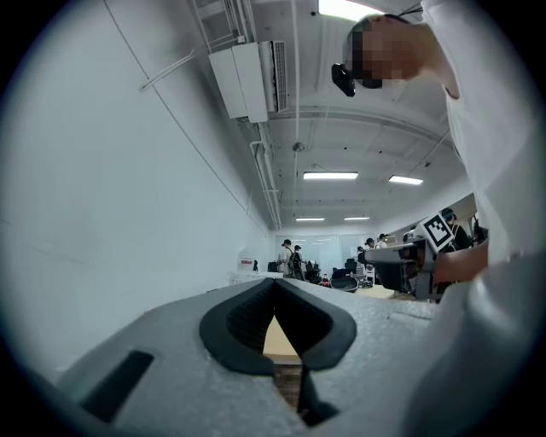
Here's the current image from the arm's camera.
**Question:** Is the spot at pixel (318, 237) less than 3 m from the camera?
**Answer:** No.

**Question:** Is the spot at pixel (284, 225) less than 8.9 m out from the lens?
**Answer:** Yes.

**Question:** distance camera the spot at pixel (171, 239)
Use m.
**Answer:** About 0.87 m.

